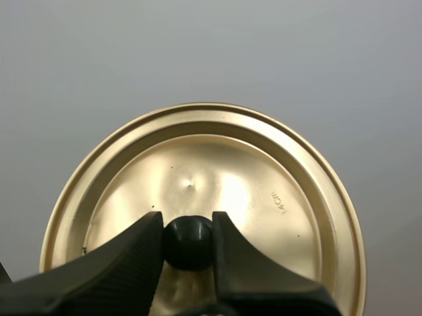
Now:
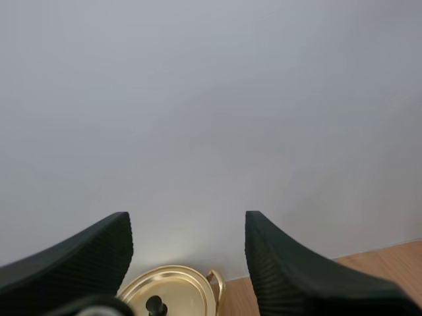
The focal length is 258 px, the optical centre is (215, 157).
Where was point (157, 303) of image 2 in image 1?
out of view
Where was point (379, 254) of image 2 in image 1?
out of view
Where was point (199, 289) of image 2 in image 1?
out of view
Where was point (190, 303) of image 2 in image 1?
out of view
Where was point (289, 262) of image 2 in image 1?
on the gripper
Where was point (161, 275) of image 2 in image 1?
out of view
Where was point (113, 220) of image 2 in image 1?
on the gripper
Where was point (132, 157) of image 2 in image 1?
hidden
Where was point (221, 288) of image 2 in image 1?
out of view
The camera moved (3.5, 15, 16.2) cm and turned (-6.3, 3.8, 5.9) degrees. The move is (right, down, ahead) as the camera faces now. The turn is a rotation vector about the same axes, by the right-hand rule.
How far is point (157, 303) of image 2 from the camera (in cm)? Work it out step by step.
Match in image 1: out of view, so can't triangulate
Depth by eye ≈ 36.2 cm
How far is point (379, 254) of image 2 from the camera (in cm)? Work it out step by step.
Match in image 1: out of view, so can't triangulate
Depth by eye ≈ 47.4 cm
